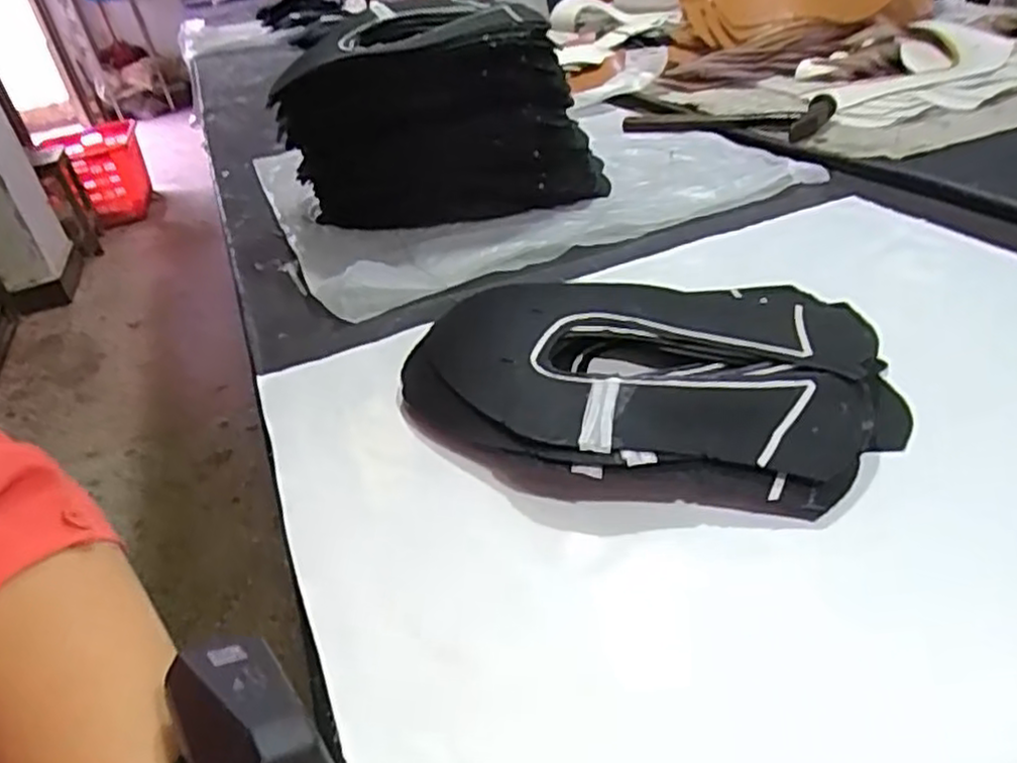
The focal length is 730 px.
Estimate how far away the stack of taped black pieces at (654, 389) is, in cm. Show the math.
Endpoints: (403, 369), (912, 415)
Physical size ~ 29.2 cm
Apparent size = sqrt((912 - 403)**2 + (415 - 369)**2) = 511 px
Distance from the camera = focal length * physical size / apparent size = 730 * 29.2 / 511 = 41.7 cm
